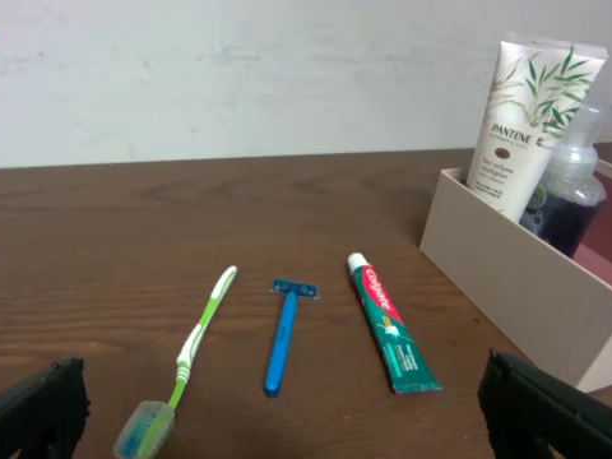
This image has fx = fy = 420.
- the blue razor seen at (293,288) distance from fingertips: 26.9 centimetres
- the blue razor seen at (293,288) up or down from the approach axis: down
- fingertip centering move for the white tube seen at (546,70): right by 19.3 centimetres, up by 4.6 centimetres
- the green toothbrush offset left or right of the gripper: left by 7.6 centimetres
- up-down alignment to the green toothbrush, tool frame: down by 14.1 centimetres
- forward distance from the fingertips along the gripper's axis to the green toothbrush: 9.7 centimetres
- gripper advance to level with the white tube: 24.3 centimetres
